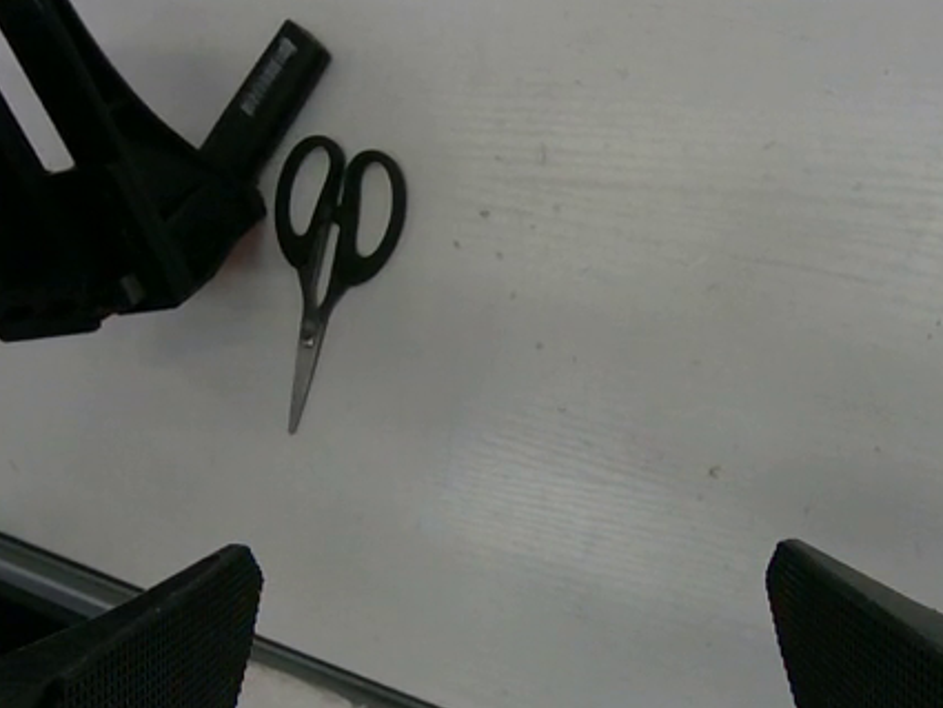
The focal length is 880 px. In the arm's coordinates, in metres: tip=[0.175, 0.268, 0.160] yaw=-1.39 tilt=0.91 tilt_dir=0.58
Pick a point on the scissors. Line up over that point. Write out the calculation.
Scissors: pixel (313, 314)
Spot straight below the gripper: (725, 471)
Error right in the image ≈ -0.164 m
Error up in the image ≈ 0.056 m
Image right, in the arm's axes = (cos(yaw), sin(yaw)) = (cos(-1.39), sin(-1.39)) = (0.180, -0.984)
Image up, in the arm's axes = (-sin(yaw), cos(yaw)) = (0.984, 0.180)
Move = error right · image right + error up · image up = -0.164 · (0.180, -0.984) + 0.056 · (0.984, 0.180) = (0.026, 0.171) m
Target = tip + move = (0.175, 0.268) + (0.026, 0.171) = (0.201, 0.439) m
Length of the move = √(0.026² + 0.171²) = 0.173 m
Already lined up (within 0.02 m)? 0.173 ≥ 0.02, so no
